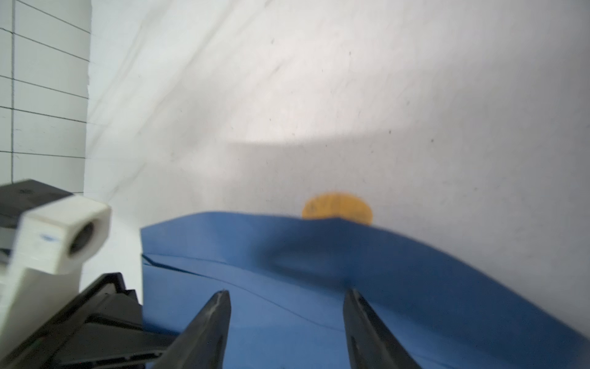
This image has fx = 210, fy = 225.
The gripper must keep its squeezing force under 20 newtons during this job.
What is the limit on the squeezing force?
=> The squeezing force must stay under 20 newtons.
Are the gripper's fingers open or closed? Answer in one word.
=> Open
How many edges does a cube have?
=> Twelve edges
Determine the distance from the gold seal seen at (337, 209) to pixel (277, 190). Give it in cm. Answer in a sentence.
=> As the crow flies, the gold seal seen at (337, 209) to pixel (277, 190) is 4.9 centimetres.
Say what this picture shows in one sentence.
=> It is a close view from a gripper's camera of a blue item with a small gold patch at its edge, lying on a pale surface.
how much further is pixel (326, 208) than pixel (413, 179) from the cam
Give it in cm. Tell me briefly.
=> Relative to pixel (413, 179), pixel (326, 208) is further back by 2.7 centimetres.
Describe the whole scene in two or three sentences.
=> A gripper with two dark fingers reaches in from the bottom of the view, over a blue item that looks like cloth or soft material. A round, yellowish-gold patch shows at the item's upper edge, against a pale surface with faint streaks. White tile-like panels with dark lines are visible in the upper left, and a white and black mechanical part is at the lower left.
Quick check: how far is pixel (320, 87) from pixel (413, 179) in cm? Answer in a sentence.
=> The segment joining pixel (320, 87) and pixel (413, 179) has a length of 7.8 centimetres.
